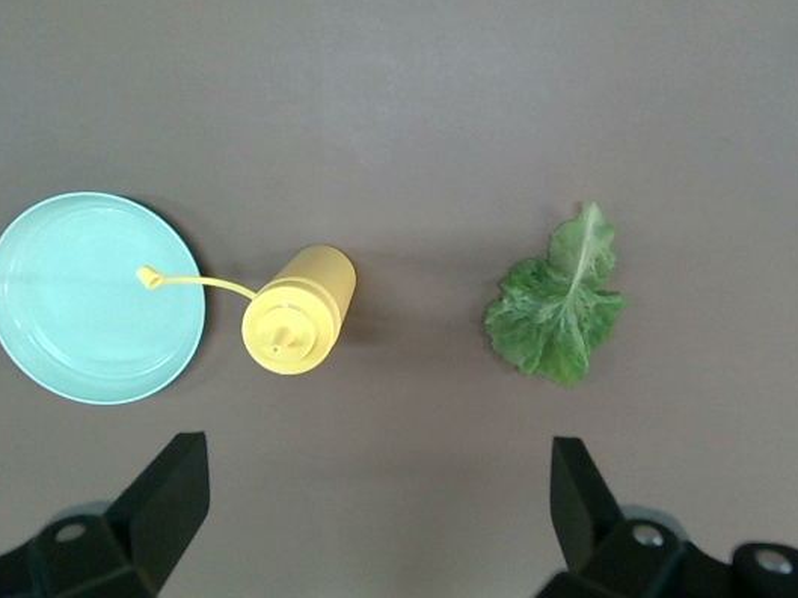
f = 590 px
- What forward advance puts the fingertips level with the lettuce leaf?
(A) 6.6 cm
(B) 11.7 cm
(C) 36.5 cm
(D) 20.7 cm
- (C) 36.5 cm
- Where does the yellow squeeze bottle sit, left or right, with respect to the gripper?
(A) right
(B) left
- (B) left
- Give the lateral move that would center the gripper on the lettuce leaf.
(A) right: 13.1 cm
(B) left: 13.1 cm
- (A) right: 13.1 cm
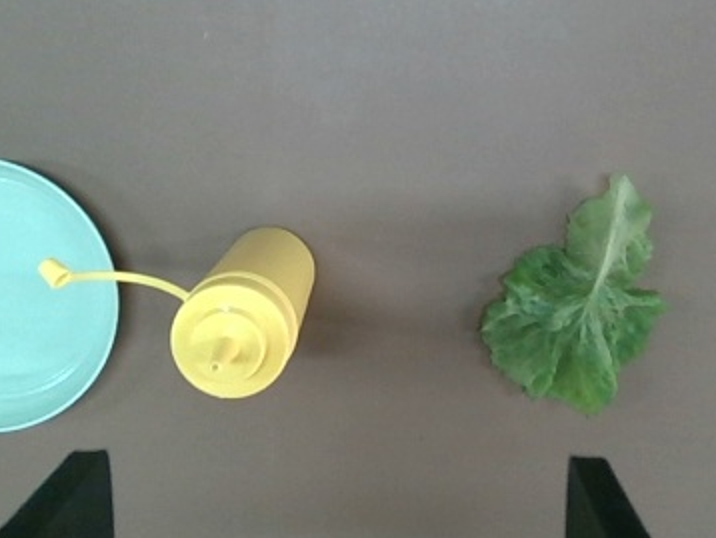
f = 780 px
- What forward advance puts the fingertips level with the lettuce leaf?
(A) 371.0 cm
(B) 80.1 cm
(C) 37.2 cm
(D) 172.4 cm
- (C) 37.2 cm
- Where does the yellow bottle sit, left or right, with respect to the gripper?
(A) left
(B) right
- (A) left
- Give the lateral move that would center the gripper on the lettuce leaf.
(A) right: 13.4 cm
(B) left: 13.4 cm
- (A) right: 13.4 cm
